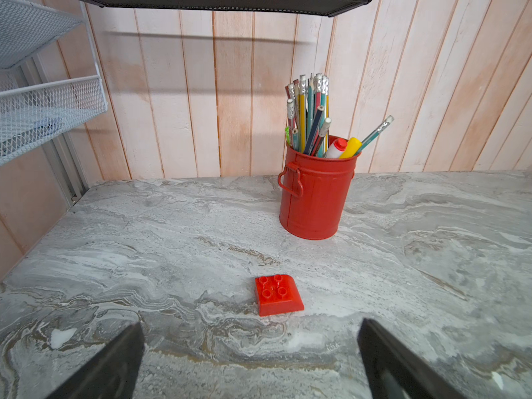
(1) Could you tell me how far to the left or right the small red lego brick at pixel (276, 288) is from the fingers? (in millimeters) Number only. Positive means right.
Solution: +26
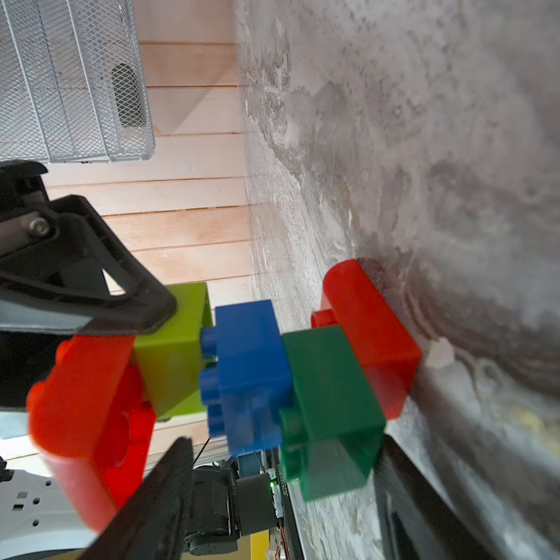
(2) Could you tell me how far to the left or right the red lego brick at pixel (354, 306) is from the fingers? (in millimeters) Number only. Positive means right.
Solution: +22
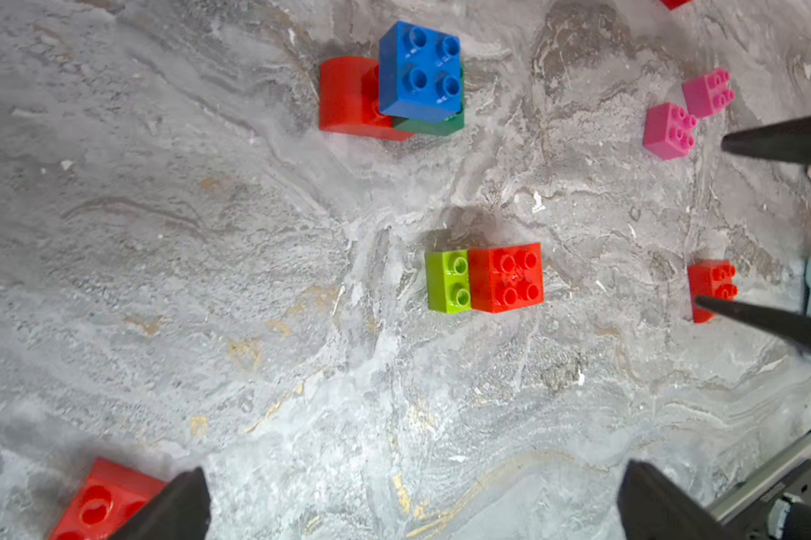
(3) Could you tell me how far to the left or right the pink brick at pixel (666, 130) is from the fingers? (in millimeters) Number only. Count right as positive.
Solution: +192
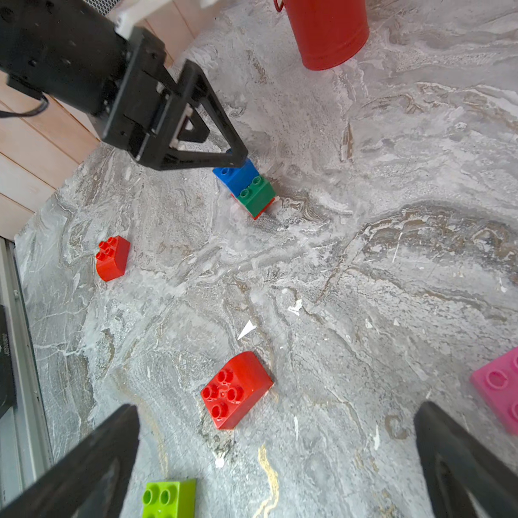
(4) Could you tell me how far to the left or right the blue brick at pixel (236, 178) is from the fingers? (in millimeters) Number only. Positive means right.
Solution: -43
